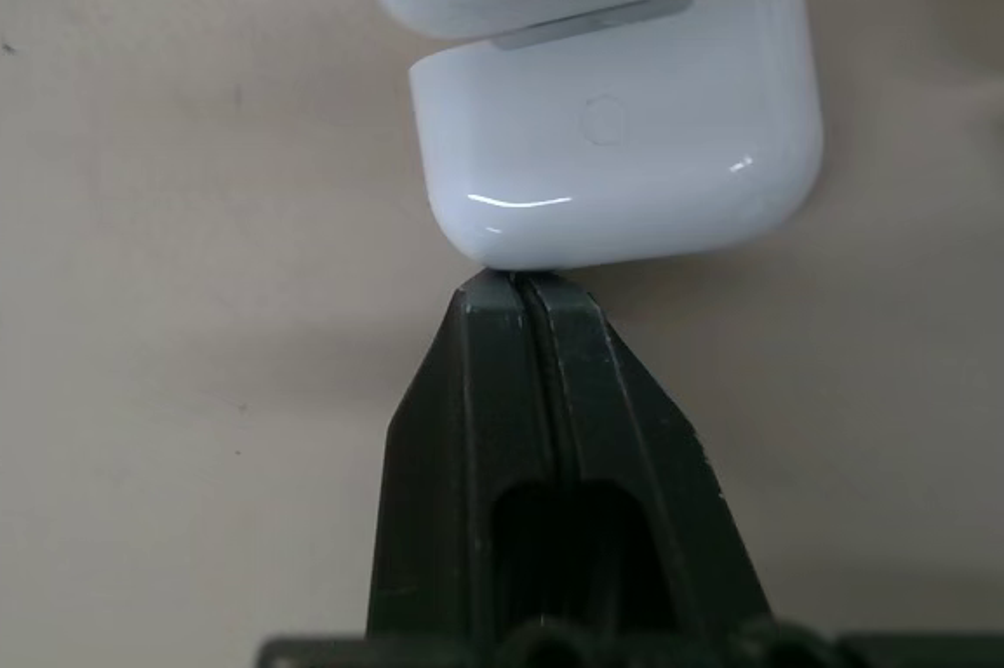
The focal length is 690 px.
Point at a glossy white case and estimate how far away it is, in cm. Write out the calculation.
Pixel: (662, 136)
Opposite edges: (424, 168), (817, 102)
Apparent size = √((817 − 424)² + (168 − 102)²) = 399 px
True size ≈ 4.5 cm
Depth = focal length × true size / apparent size = 690 × 4.5 / 399 = 7.8 cm
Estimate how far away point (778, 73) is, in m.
0.07
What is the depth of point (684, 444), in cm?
6.4
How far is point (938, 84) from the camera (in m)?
0.08
